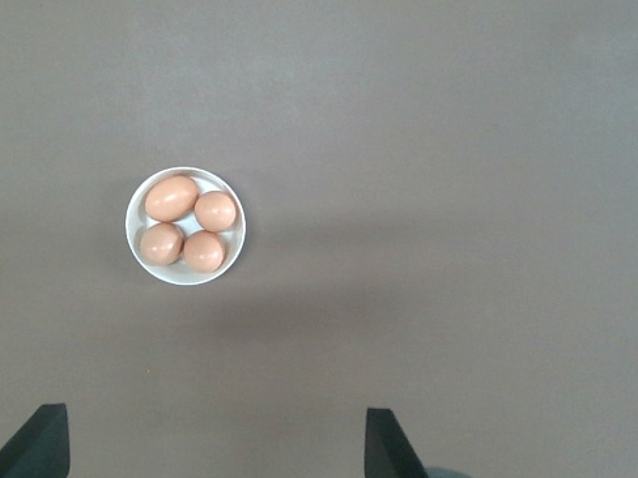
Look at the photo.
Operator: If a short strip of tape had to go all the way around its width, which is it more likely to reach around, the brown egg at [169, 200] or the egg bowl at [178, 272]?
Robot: The brown egg.
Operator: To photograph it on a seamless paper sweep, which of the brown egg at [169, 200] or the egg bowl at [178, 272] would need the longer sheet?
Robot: The egg bowl.
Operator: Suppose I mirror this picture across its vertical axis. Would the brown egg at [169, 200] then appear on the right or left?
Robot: Right.
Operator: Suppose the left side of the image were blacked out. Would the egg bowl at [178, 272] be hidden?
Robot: Yes.
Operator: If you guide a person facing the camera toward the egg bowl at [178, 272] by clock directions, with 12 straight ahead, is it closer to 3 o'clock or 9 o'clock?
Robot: 3 o'clock.
